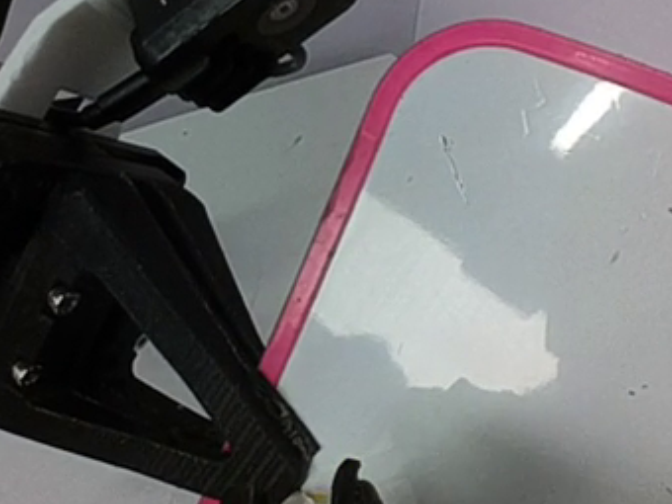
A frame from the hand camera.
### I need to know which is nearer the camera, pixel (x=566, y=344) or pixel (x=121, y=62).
pixel (x=566, y=344)

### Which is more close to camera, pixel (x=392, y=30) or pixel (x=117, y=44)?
pixel (x=117, y=44)

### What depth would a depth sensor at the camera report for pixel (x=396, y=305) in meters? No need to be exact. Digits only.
0.14

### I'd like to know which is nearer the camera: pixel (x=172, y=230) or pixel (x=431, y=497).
pixel (x=431, y=497)

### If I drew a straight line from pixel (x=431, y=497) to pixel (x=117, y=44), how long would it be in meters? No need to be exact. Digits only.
0.13

